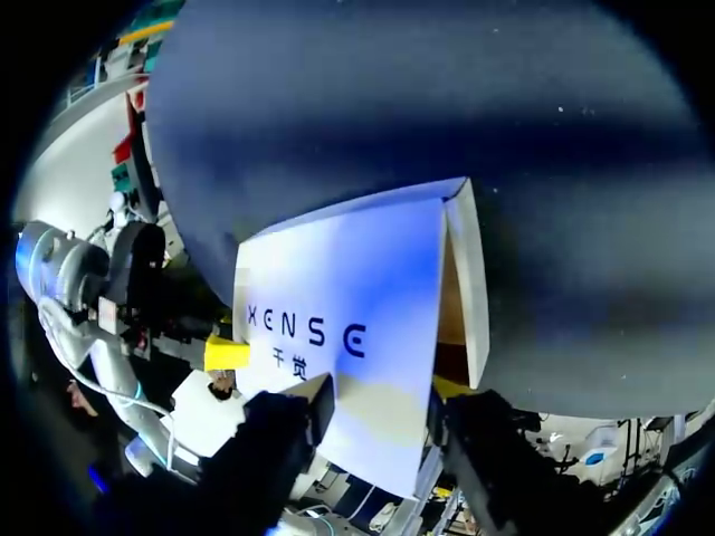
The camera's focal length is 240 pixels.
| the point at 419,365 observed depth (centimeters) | 8.7 |
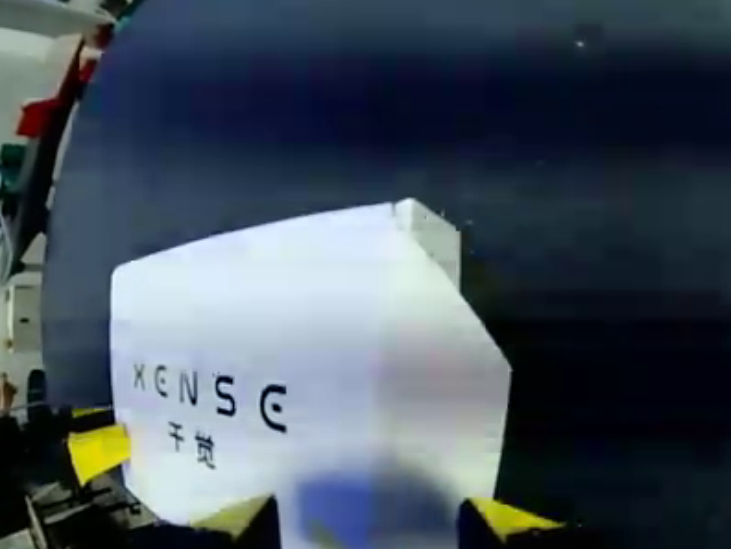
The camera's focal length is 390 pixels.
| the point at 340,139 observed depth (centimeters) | 17.5 |
